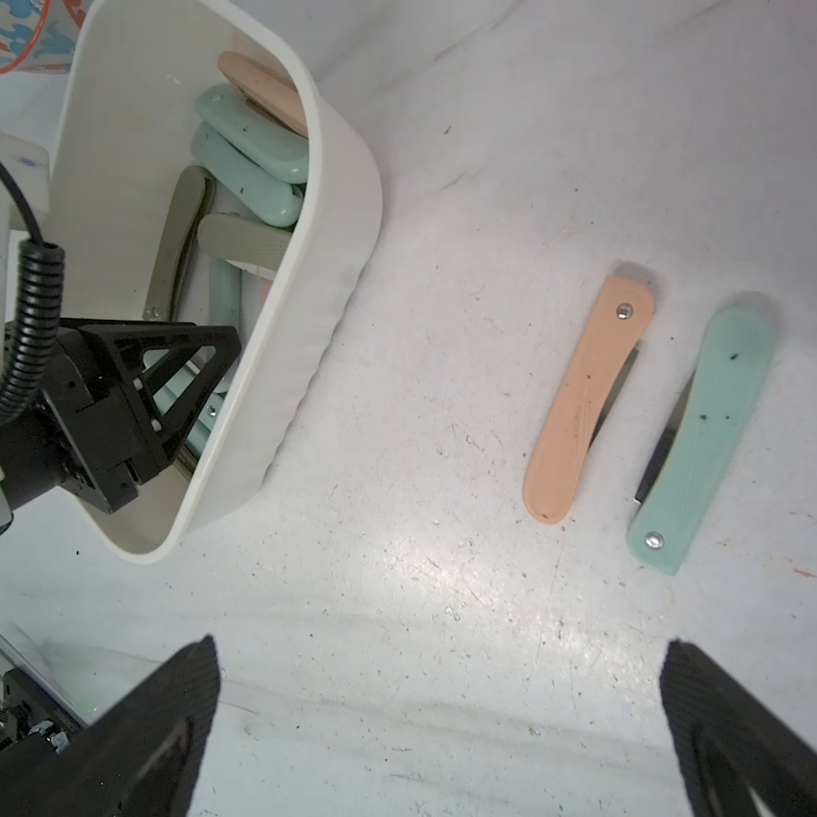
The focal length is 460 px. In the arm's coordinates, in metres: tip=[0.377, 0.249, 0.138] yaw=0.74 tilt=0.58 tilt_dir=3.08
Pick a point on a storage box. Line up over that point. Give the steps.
Storage box: at (298, 318)
Going straight down, the gripper lands at: (549, 521)
Gap right in the image ~ -0.101 m
Gap up in the image ~ 0.081 m
Image right, in the arm's axes = (cos(yaw), sin(yaw)) = (cos(0.74), sin(0.74)) = (0.738, 0.674)
Image up, in the arm's axes = (-sin(yaw), cos(yaw)) = (-0.674, 0.738)
Move = gap right * image right + gap up * image up = -0.101 * (0.738, 0.674) + 0.081 * (-0.674, 0.738) = (-0.129, -0.008) m
Goal = tip + move = (0.377, 0.249) + (-0.129, -0.008) = (0.248, 0.241) m
Distance to move = sqrt((-0.129)**2 + (-0.008)**2) = 0.129 m
Lined up before the move (within 0.02 m)? 0.129 >= 0.02, so no
